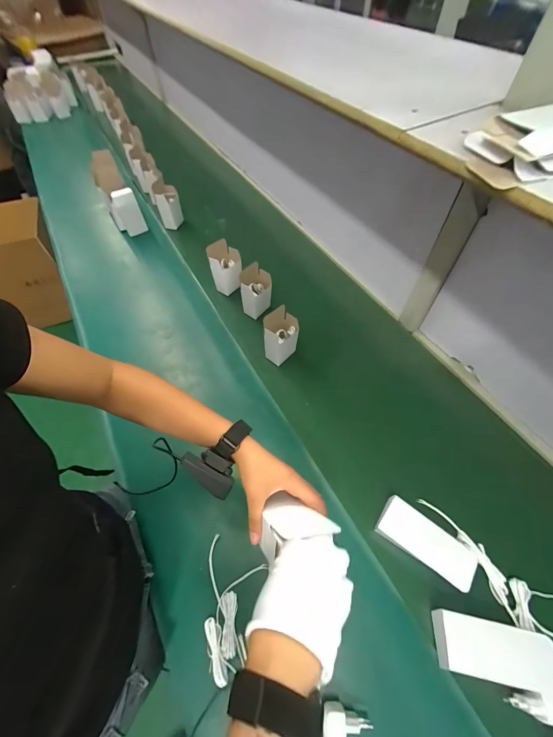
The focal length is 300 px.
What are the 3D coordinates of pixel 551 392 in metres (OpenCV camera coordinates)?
(0.563, 0.049, 0.620)

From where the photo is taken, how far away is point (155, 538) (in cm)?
52.1

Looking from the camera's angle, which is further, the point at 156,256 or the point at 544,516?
the point at 156,256

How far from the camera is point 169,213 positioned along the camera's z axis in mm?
1071

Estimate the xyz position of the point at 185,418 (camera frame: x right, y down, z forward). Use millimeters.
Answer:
(-119, 65, 394)

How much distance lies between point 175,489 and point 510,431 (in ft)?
2.267

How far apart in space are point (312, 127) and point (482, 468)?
2.969 feet

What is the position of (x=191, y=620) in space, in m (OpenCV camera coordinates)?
(-0.130, 0.386, 0.464)

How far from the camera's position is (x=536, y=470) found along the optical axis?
62.7 centimetres

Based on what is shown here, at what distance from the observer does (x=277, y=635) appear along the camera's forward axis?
0.711 ft

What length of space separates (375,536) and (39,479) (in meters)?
0.520

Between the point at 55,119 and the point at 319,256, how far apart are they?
6.538 feet

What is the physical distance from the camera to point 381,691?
419 mm

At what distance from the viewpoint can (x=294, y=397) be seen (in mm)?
754

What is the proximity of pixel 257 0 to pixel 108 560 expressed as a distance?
5.434ft

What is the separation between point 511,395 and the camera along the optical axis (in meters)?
0.673

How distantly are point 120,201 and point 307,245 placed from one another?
0.615 meters

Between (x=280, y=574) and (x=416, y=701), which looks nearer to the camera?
(x=280, y=574)

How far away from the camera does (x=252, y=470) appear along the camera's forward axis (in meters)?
0.376

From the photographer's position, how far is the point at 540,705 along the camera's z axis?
393mm

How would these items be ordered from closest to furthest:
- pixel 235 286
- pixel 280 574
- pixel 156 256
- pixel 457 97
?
pixel 280 574, pixel 457 97, pixel 235 286, pixel 156 256

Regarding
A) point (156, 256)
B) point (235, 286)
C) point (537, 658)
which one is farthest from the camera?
point (156, 256)
